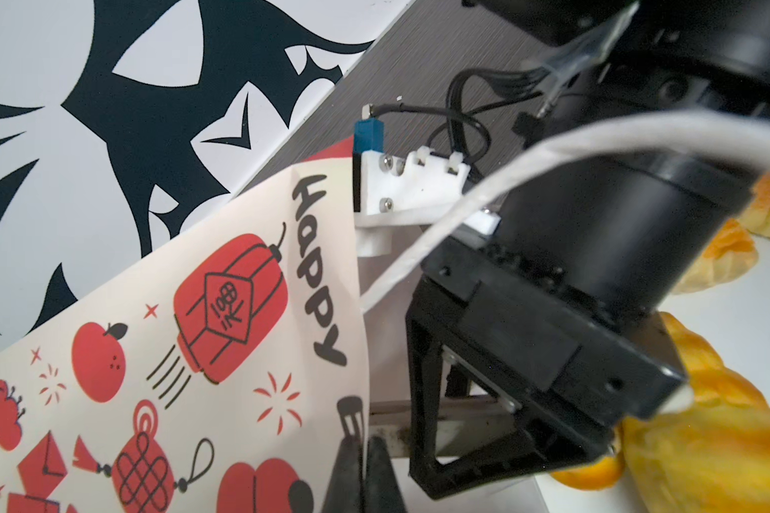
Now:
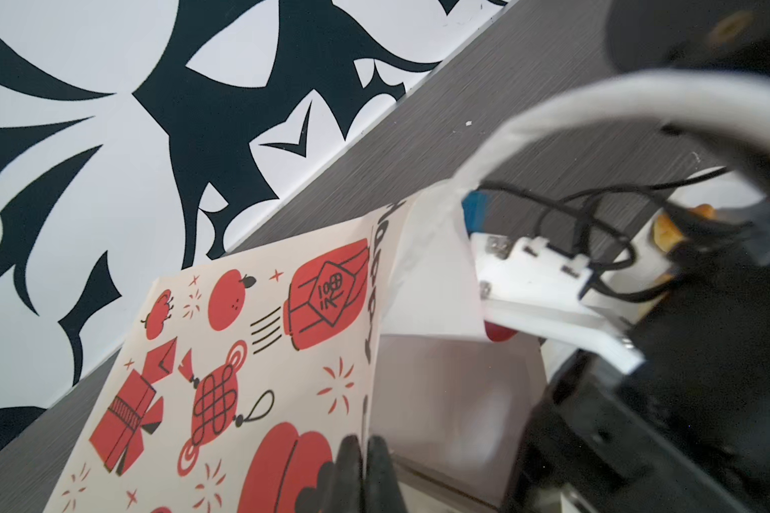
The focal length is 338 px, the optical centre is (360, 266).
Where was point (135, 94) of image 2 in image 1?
[64, 105]
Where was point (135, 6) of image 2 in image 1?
[49, 18]
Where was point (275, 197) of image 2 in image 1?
[225, 191]
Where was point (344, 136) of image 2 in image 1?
[287, 124]
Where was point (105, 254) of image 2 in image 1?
[59, 266]
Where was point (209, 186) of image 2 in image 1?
[156, 188]
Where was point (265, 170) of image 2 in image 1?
[211, 166]
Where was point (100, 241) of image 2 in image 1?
[53, 255]
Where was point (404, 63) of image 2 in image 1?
[337, 46]
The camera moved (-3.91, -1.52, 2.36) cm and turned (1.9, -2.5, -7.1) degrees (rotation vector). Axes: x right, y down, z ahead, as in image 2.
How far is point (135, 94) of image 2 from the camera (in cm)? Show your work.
In image 1: (64, 105)
Lens distortion: small, but non-square pixels can throw off triangulation
Depth by eye ≈ 31.9 cm
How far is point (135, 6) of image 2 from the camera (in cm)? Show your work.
In image 1: (49, 18)
Lens distortion: small, but non-square pixels can throw off triangulation
Depth by eye ≈ 28.8 cm
